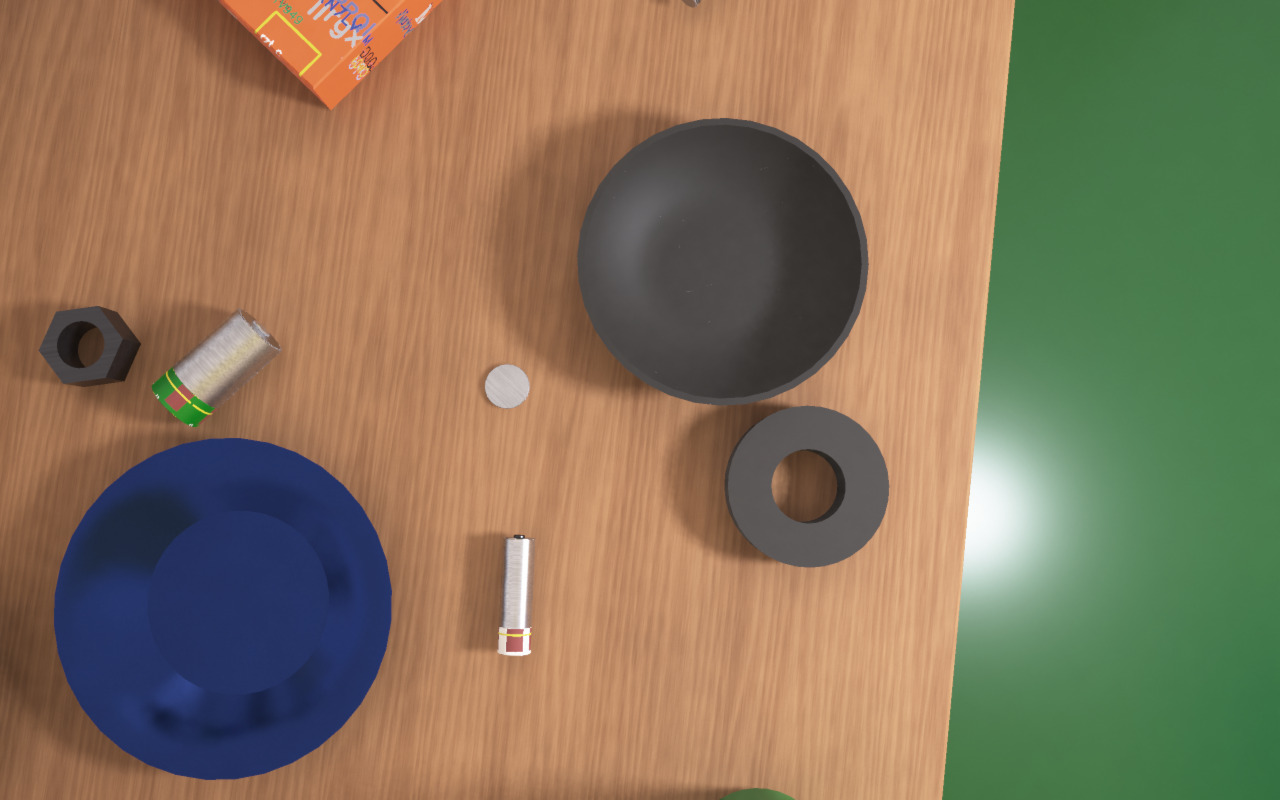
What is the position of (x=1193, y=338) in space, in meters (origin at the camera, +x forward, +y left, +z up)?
(1.099, -0.589, 0.065)

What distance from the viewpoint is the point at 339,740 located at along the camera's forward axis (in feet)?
1.494

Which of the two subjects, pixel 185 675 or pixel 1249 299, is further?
pixel 1249 299

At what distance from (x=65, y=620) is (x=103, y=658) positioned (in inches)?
0.89

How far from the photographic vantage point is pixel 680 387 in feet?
1.452

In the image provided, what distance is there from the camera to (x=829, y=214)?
455mm

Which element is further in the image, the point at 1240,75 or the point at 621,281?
the point at 1240,75

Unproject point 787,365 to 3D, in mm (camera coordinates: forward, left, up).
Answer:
(450, -64, 15)

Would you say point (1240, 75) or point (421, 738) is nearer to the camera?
point (421, 738)

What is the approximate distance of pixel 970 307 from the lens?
47.0 centimetres

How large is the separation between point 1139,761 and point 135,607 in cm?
99.9

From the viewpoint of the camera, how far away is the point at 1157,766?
1.065m

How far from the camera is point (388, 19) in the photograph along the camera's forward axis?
455 mm

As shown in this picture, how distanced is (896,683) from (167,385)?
343 mm

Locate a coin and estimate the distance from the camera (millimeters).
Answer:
(507, 386), 465 millimeters

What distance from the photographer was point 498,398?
46.5cm

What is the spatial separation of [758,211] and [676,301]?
5.6cm

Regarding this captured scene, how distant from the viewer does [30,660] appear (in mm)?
458
